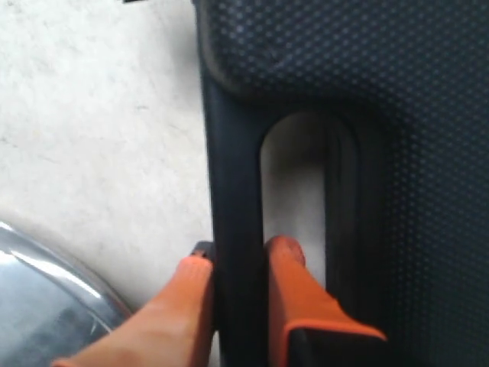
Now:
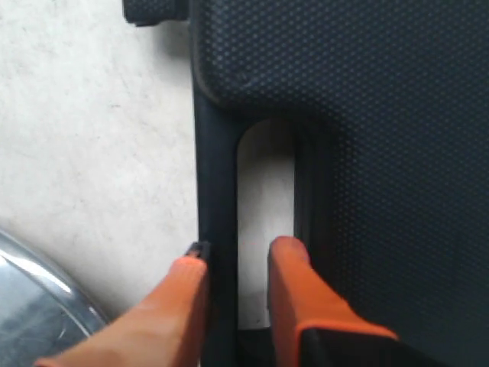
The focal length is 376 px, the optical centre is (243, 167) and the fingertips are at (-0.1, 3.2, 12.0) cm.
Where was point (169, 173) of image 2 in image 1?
[199, 180]
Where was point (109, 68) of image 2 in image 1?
[136, 66]
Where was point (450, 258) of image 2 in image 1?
out of view
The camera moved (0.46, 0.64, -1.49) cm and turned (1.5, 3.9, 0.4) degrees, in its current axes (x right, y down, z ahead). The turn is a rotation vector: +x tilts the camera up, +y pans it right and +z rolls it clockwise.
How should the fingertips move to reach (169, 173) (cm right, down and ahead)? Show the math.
Same point in image 1: (199, 180)
Lens distortion: small
With the camera's turn undone = (199, 180) rotated by (-1.5, -3.9, -0.4) degrees = (173, 190)
Shift in y = 190 - 173 = 17 px
Pixels from centre = 190 - 167 = 23 px
Depth = (focal length · move down - pixels from centre · move ahead) / shift = (376 · 0.64 - 23 · (-1.49)) / 17 = (240.64 - (-34.27)) / 17 = 274.91 / 17 = 16.2 cm
Right of the camera = (x - centre x) · depth / focal length = (169 - 243) · 16.2 / 376 = -3.2 cm
Down from the camera = (y - centre y) · depth / focal length = (173 - 167) · 16.2 / 376 = 0.3 cm
From the fingertips = (right, down, depth) - fingertips = (-3.2, 0.3, 16.2) - (-0.1, 3.2, 12.0) = (-3.1, -2.9, 4.2) cm
Between the fingers? no
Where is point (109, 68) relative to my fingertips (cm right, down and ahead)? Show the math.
Same point in image 1: (136, 66)
Lens distortion: small
With the camera's turn undone = (136, 66) rotated by (-1.5, -3.9, -0.4) degrees = (108, 75)
Shift in y = 75 - 68 = 7 px, too small to triangulate
Depth by eye ≈ 14.8 cm
Right of the camera = (x - centre x) · depth / focal length = (109 - 243) · 14.8 / 376 = -5.3 cm
Down from the camera = (y - centre y) · depth / focal length = (68 - 167) · 14.8 / 376 = -3.9 cm
From the fingertips = (right, down, depth) - fingertips = (-5.3, -3.9, 14.8) - (-0.1, 3.2, 12.0) = (-5.2, -7.1, 2.8) cm
Between the fingers? no
